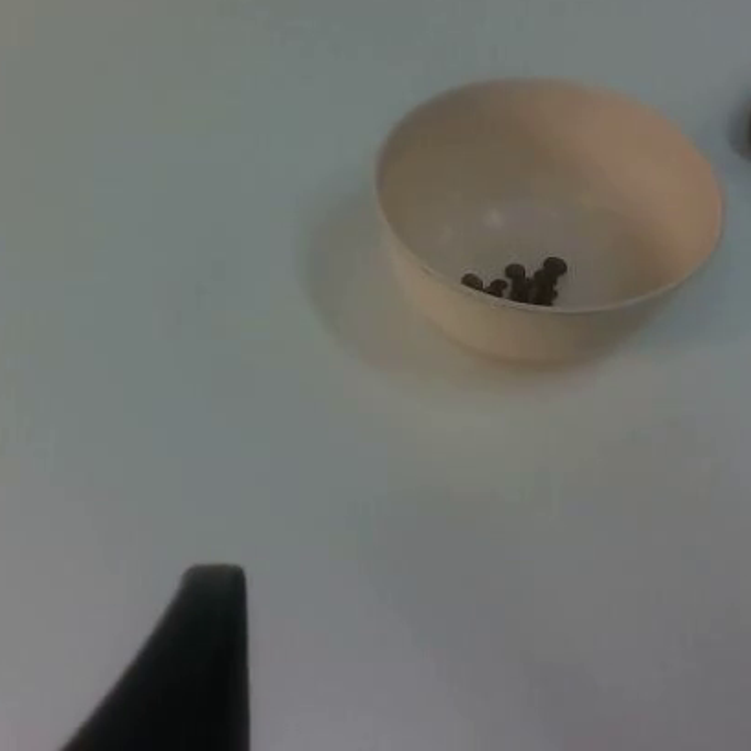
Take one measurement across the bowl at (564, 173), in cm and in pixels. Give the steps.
True size: about 14.0 cm
Opposite edges: (411, 304), (655, 112)
Size in pixels = sqrt((655 - 411)^2 + (304 - 112)^2) = 310 px
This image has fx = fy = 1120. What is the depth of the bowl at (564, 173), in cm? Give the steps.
Distance = focal length * true size / size in pixels = 1120 * 14.0 / 310 = 50.6 cm
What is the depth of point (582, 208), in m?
0.555
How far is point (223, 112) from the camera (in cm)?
61.6
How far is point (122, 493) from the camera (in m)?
0.457
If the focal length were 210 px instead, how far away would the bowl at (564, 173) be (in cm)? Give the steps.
Distance = focal length * true size / size in pixels = 210 * 14.0 / 310 = 9.5 cm
